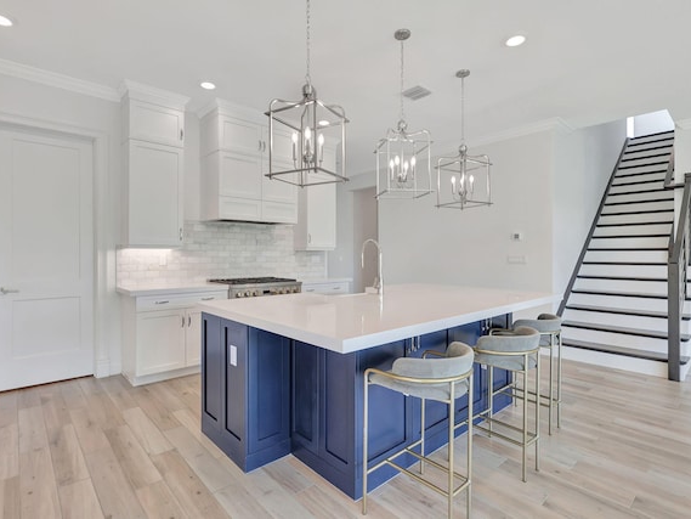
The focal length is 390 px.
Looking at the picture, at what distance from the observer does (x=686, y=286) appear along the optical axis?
459 cm

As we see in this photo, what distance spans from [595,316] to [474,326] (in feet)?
9.29

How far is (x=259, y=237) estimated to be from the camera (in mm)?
5053

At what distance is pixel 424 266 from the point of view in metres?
6.04

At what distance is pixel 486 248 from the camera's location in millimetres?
5267

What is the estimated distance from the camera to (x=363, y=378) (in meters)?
1.97

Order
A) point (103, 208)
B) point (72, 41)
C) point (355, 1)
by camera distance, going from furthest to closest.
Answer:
point (103, 208)
point (72, 41)
point (355, 1)

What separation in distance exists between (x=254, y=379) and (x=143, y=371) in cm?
190

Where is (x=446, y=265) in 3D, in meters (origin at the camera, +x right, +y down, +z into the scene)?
(1.47, 0.09, 5.74)

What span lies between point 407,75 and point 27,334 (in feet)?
13.5

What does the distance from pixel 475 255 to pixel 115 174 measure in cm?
440

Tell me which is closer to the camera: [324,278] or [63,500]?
[63,500]

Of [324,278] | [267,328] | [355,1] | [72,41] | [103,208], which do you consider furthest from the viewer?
[324,278]

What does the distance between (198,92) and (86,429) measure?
10.2 ft

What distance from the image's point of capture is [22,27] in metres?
2.78

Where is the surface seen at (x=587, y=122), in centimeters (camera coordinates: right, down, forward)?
(288, -164, 469)

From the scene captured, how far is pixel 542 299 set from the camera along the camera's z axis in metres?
2.95

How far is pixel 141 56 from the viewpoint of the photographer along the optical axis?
125 inches

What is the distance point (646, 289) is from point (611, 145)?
3.12 meters

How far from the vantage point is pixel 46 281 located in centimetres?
358

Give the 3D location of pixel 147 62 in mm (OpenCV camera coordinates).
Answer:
(-1660, -1649, 3281)

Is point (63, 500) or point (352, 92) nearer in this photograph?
point (63, 500)

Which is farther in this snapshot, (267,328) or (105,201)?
(105,201)
